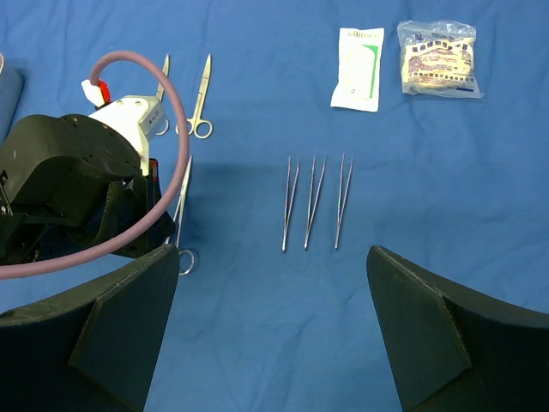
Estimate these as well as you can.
Give the depth of the flat white packet relative to the camera. Use mm. Digits only. -> 450
Q: lateral offset of the flat white packet from the end effector's fingertips. Use mm. Digits only. Count left as positive. -> -116
